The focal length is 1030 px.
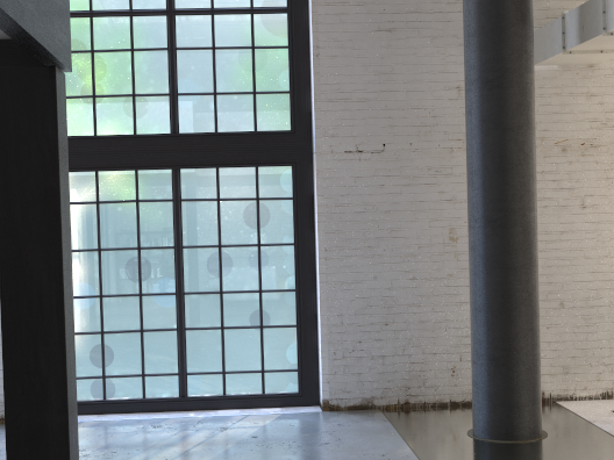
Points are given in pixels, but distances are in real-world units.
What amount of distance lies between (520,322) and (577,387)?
1.86m

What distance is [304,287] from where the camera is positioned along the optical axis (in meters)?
9.36

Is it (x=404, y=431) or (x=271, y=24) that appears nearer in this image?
(x=404, y=431)

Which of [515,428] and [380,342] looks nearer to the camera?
[515,428]

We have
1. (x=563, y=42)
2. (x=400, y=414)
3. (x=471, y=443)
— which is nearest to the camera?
(x=471, y=443)

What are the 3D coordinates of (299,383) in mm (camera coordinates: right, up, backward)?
(-71, -1404, -9387)

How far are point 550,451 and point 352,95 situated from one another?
3486mm

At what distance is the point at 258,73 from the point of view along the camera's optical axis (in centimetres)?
935

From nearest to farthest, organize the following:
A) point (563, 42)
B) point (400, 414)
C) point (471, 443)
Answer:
point (471, 443) → point (563, 42) → point (400, 414)

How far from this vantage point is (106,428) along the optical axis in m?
8.64

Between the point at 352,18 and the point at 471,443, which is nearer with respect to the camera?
the point at 471,443

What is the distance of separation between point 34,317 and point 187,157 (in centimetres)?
677

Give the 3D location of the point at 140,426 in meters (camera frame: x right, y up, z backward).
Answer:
(-1.41, -1.66, -8.65)

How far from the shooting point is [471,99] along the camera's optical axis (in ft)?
26.0

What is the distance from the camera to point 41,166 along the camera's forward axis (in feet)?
8.33

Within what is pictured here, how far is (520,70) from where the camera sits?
25.5 feet

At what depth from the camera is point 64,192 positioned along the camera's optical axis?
8.57ft

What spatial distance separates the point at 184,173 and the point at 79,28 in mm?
1601

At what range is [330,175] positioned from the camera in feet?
29.9

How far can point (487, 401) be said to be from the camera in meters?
7.88

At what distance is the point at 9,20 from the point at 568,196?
7.87 meters

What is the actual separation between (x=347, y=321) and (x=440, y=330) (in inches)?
32.9

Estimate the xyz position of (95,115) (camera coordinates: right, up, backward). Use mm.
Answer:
(-1901, 1031, -9234)
